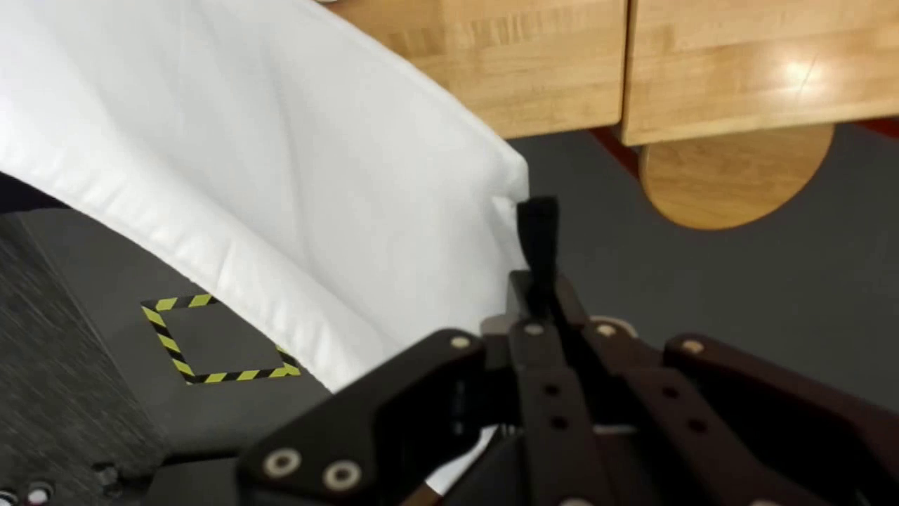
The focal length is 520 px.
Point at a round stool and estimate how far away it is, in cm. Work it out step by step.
Position in the image: (730, 185)
Opposite edges: (644, 191), (816, 171)
Size in pixels = sqrt((816 - 644)^2 + (191 - 171)^2) = 173 px
Real size: about 31.3 cm
Depth = focal length * real size / size in pixels = 520 * 31.3 / 173 = 94.1 cm
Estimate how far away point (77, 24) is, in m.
0.217
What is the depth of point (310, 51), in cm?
18.5
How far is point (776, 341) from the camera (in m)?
2.017
